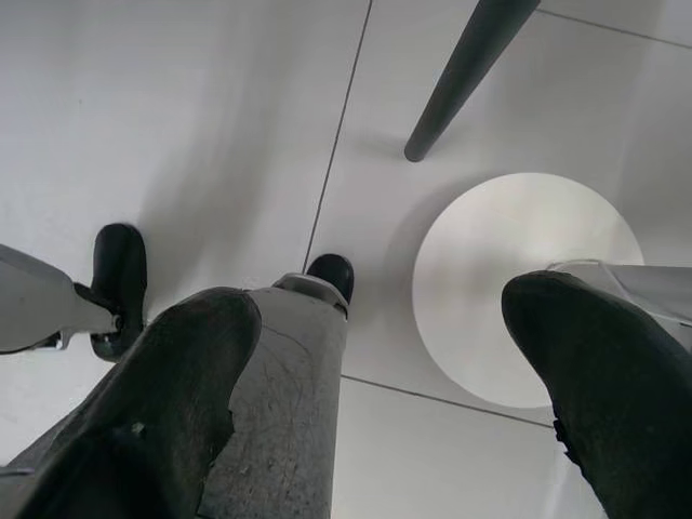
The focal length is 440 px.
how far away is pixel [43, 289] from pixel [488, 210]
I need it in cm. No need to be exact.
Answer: Approximately 49 centimetres.
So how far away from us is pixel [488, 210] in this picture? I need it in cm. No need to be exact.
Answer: Roughly 57 centimetres.
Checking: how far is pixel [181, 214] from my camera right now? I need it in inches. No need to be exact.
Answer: 24 inches, roughly.
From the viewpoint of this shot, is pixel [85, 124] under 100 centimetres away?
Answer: Yes
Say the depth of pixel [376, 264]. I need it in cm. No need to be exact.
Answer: Somewhere near 59 centimetres.
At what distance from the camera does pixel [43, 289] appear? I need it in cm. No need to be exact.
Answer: Depth: 36 centimetres.
